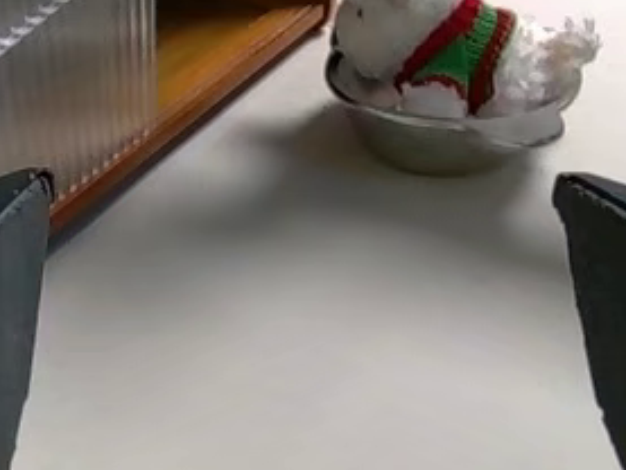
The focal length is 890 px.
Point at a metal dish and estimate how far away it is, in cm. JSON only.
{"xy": [416, 143], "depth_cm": 40.1}
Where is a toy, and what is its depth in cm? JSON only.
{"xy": [453, 57], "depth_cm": 42.2}
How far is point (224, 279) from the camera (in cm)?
34.0
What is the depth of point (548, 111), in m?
0.40
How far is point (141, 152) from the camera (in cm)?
40.6
